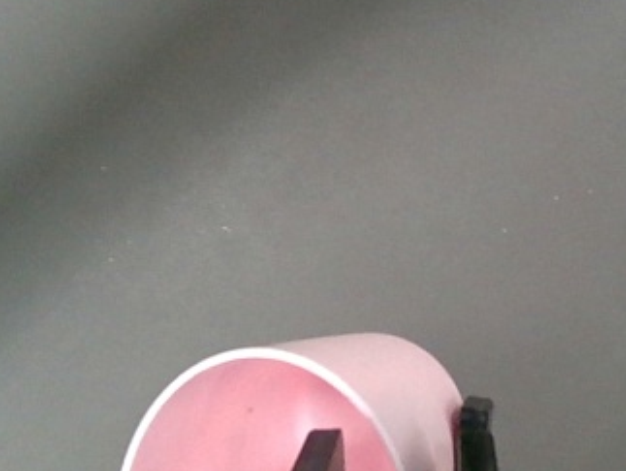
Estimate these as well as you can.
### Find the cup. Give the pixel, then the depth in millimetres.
223,462, 211 millimeters

